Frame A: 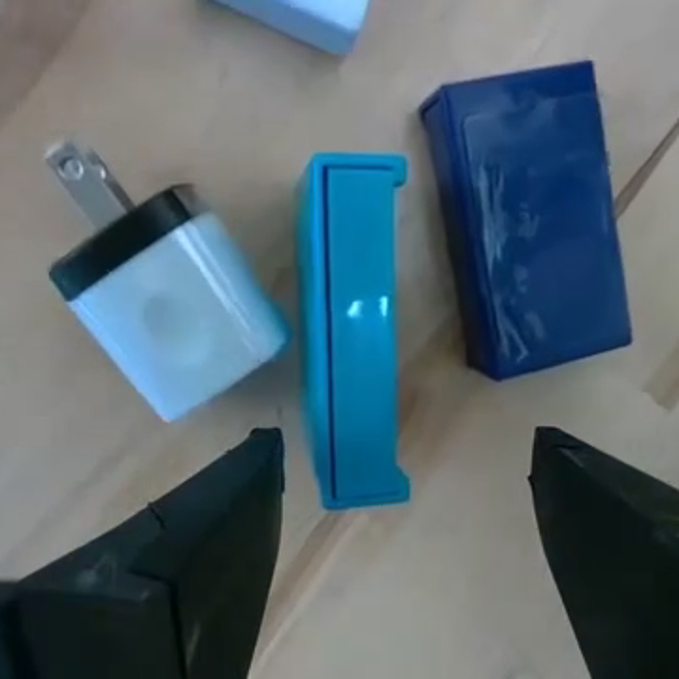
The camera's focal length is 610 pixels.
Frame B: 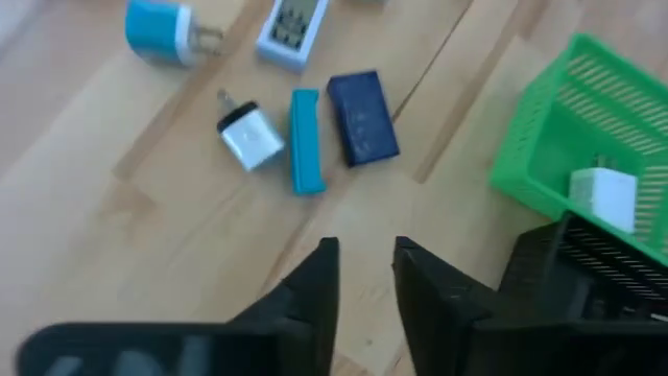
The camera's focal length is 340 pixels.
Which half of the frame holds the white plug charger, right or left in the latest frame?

right

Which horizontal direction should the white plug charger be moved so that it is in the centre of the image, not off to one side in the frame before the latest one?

right

